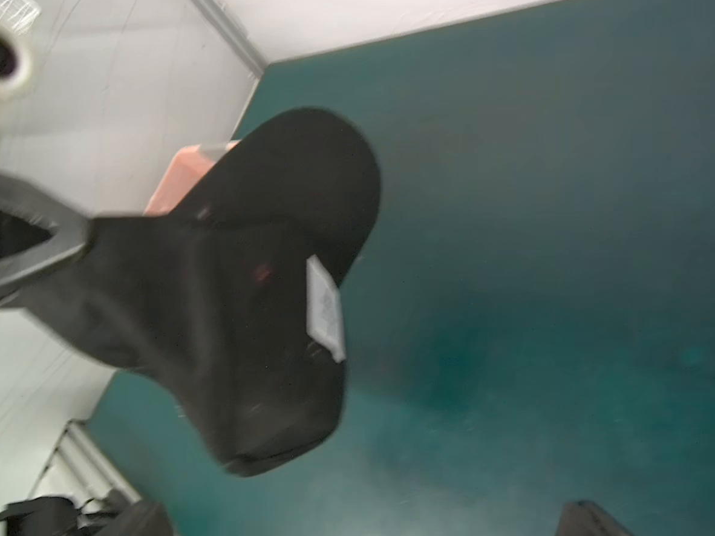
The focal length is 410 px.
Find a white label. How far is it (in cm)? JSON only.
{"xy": [324, 307], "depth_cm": 24.7}
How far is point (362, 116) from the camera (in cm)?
61.1
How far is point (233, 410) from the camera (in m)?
0.21
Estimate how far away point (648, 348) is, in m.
0.31
